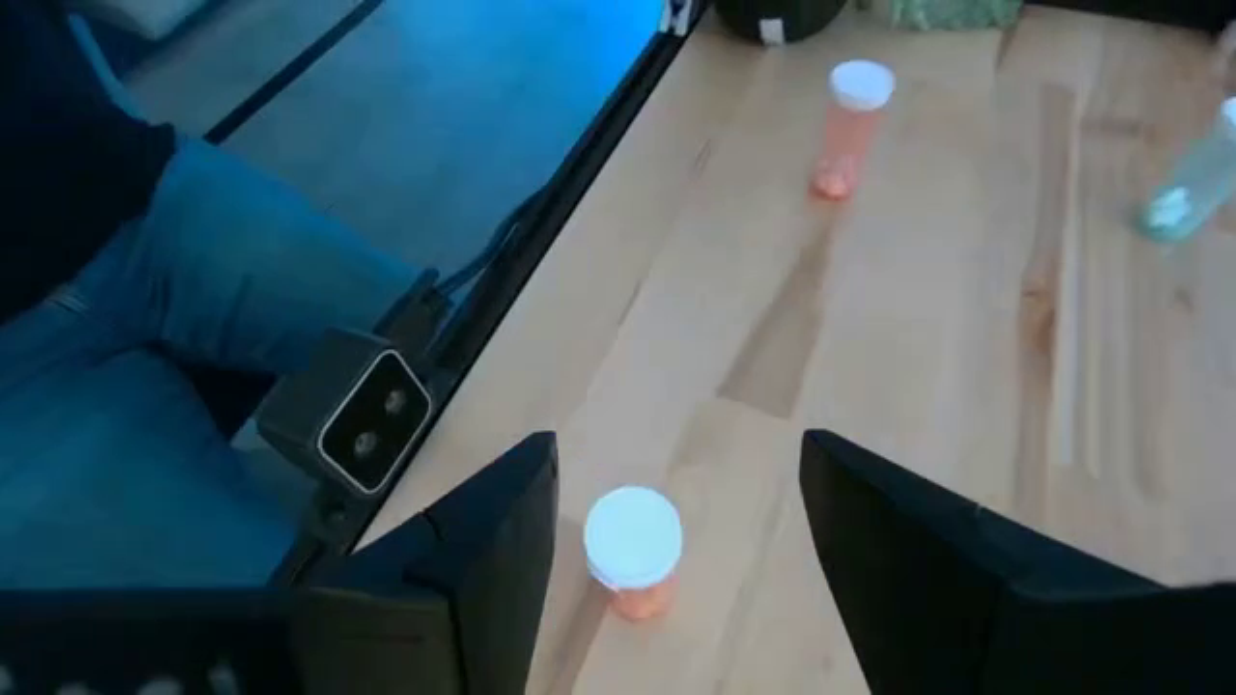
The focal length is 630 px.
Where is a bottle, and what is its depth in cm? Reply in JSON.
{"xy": [860, 80], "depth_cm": 27.2}
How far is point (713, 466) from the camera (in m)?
0.24
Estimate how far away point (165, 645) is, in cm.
3.5
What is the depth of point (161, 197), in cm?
38.6
